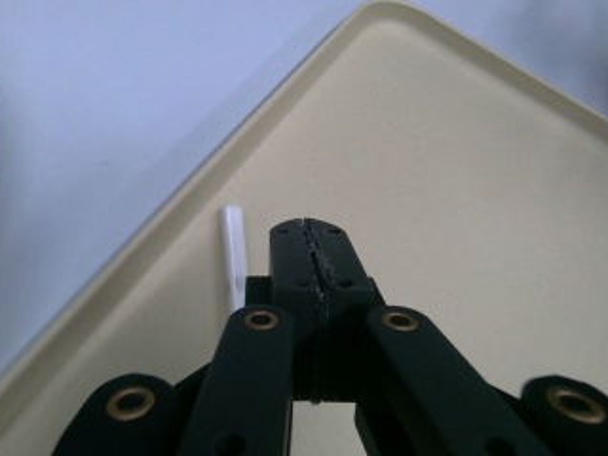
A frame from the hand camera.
(1) how far pixel (111, 230) from the chopstick at (234, 257)
(A) 0.089 metres
(B) 0.168 metres
(C) 0.047 metres
(D) 0.316 metres
Solution: C
(2) Of the two, the chopstick at (234, 257) and the tray at (456, 190), which is closest to the camera?
(A) the chopstick
(B) the tray
Solution: A
(3) Estimate depth: pixel (500, 284).
(A) 0.186 metres
(B) 0.100 metres
Solution: A
(4) how far away is pixel (489, 285) from the tray at (456, 190)
(A) 0.013 metres
(B) 0.048 metres
(C) 0.025 metres
Solution: B
(5) quick q: pixel (487, 61) under 0.4 metres from the cam?
(A) Yes
(B) No
Solution: A
(6) distance pixel (240, 325) and pixel (500, 284)
(A) 0.233 metres
(B) 0.153 metres
Solution: B
